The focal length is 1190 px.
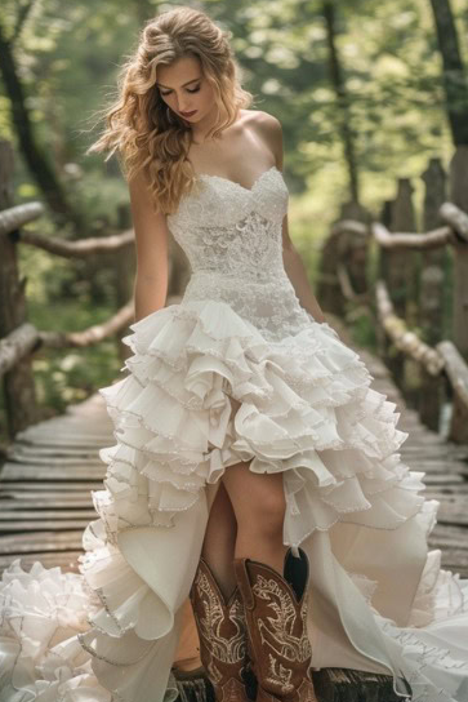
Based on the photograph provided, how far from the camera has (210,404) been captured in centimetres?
303

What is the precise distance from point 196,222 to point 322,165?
1081 cm

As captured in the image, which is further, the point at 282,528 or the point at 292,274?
the point at 292,274

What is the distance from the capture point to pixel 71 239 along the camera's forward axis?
13180 mm

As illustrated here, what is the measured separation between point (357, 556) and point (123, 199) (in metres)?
12.2

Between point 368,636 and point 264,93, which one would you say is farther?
point 264,93

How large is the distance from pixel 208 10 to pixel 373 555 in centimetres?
1175

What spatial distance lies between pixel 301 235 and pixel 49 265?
5784 millimetres

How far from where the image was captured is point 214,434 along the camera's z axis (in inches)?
119

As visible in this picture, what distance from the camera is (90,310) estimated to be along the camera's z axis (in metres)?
12.5

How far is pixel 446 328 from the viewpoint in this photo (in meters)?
11.9

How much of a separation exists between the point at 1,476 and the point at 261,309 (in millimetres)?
2164

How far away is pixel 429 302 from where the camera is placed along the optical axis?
743cm

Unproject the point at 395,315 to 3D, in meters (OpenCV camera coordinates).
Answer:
(1.19, -0.26, 8.86)

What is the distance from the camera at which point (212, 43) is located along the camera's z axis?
3324 mm

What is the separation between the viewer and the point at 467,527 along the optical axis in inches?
179

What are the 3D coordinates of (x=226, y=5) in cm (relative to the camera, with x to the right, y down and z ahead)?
(-10, -432, 1501)

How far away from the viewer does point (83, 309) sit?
12522mm

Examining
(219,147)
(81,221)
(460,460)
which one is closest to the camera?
(219,147)

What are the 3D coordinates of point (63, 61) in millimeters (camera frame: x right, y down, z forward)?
(-2198, -3738, 15471)

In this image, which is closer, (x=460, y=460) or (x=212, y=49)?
(x=212, y=49)

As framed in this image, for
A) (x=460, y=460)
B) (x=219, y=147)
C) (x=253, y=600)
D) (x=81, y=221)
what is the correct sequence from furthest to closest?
(x=81, y=221) > (x=460, y=460) > (x=219, y=147) > (x=253, y=600)

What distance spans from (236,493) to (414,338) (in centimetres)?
416
